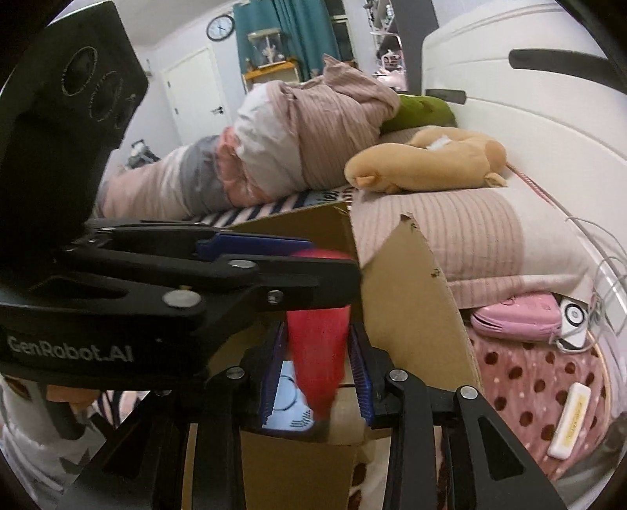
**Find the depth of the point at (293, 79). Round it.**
2.11 m

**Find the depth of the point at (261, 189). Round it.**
0.65 m

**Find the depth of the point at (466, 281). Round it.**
0.24 m

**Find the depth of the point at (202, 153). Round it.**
0.62 m

